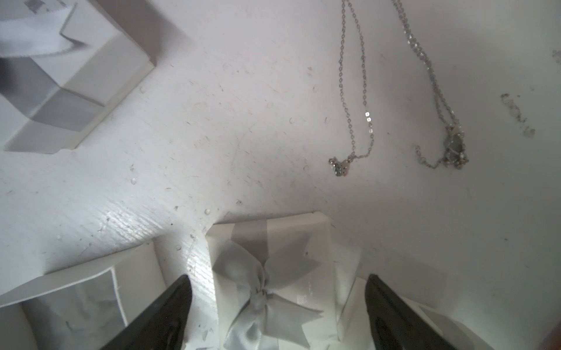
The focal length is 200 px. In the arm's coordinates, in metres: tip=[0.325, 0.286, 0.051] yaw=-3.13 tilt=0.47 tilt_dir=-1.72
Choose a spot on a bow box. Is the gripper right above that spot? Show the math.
Bow box: pixel (271, 258)
Where the gripper would land: (277, 266)
Gap right in the image ≈ -0.003 m
Gap up in the image ≈ 0.004 m
Image right, in the arm's axes = (cos(yaw), sin(yaw)) = (cos(-3.13), sin(-3.13)) = (-1.000, -0.012)
Image up, in the arm's axes = (-sin(yaw), cos(yaw)) = (0.012, -1.000)
Move = gap right × image right + gap up × image up = -0.003 × (-1.000, -0.012) + 0.004 × (0.012, -1.000) = (0.003, -0.004) m
Target = tip + move = (0.325, 0.286) + (0.003, -0.004) = (0.328, 0.282) m
Distance to move = √(0.003² + (-0.004)²) = 0.005 m
Lined up (within 0.02 m)? 0.005 < 0.02, so yes
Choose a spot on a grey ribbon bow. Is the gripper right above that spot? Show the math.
Grey ribbon bow: pixel (269, 318)
Where the gripper would land: (277, 266)
Gap right in the image ≈ -0.003 m
Gap up in the image ≈ -0.028 m
Image right, in the arm's axes = (cos(yaw), sin(yaw)) = (cos(-3.13), sin(-3.13)) = (-1.000, -0.012)
Image up, in the arm's axes = (-sin(yaw), cos(yaw)) = (0.012, -1.000)
Move = gap right × image right + gap up × image up = -0.003 × (-1.000, -0.012) + (-0.028) × (0.012, -1.000) = (0.003, 0.028) m
Target = tip + move = (0.325, 0.286) + (0.003, 0.028) = (0.328, 0.314) m
Distance to move = √(0.003² + 0.028²) = 0.028 m
Lined up (within 0.02 m)? 0.028 ≥ 0.02, so no
